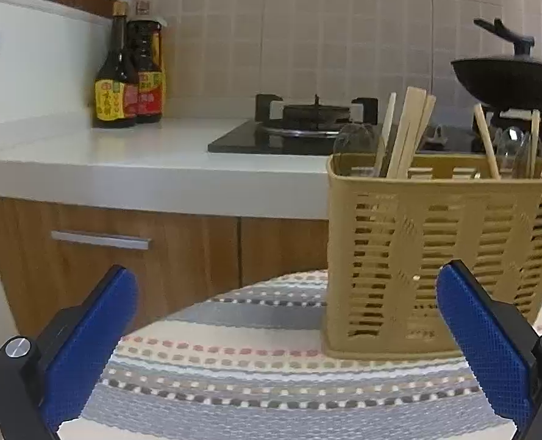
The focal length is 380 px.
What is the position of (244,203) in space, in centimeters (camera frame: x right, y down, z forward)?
(-2.8, -1.6, 38.6)

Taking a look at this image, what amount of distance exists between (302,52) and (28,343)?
3.061 feet

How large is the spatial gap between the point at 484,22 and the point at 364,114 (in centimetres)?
30.3

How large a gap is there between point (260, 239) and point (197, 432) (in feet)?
0.787

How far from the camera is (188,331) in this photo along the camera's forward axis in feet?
1.021

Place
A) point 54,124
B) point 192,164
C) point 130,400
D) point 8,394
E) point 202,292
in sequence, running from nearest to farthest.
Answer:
point 8,394 < point 130,400 < point 192,164 < point 202,292 < point 54,124

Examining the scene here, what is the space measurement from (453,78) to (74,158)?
90.7 cm

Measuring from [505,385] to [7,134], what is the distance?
2.107 ft

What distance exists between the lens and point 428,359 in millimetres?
263

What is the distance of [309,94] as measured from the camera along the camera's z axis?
0.911 metres

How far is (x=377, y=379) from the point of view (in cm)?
25.1

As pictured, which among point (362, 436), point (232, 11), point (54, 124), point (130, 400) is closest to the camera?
point (362, 436)

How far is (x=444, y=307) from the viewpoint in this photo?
0.343 ft

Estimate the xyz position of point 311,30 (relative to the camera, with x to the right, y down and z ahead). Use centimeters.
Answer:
(10.0, -47.4, 85.5)

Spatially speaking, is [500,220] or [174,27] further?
[174,27]

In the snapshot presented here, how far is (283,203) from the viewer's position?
38.2cm

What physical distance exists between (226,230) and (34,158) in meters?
0.270

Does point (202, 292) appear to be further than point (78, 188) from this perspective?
Yes

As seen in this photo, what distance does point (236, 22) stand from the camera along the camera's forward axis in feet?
2.824

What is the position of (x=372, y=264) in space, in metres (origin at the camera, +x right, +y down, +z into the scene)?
(0.067, 0.031, 0.243)

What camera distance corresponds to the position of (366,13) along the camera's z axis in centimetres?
82.6

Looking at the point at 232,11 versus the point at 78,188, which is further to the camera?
the point at 232,11

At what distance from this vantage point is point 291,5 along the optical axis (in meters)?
0.835
